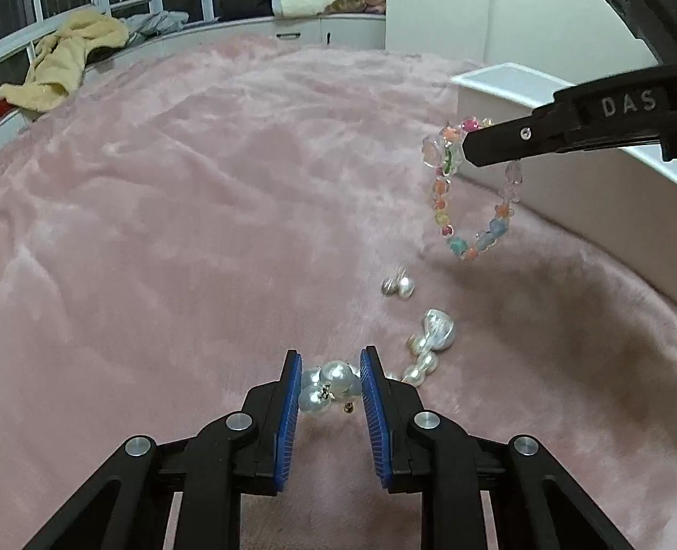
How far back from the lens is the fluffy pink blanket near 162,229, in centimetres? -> Looks like 23.3 cm.
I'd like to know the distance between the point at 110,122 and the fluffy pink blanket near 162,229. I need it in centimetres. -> Somewhere around 26.8 cm.
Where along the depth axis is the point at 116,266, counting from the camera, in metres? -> About 0.208 m from the camera.
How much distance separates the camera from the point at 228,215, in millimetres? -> 244 mm, roughly.
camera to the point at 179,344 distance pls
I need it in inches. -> 6.9 in or so.
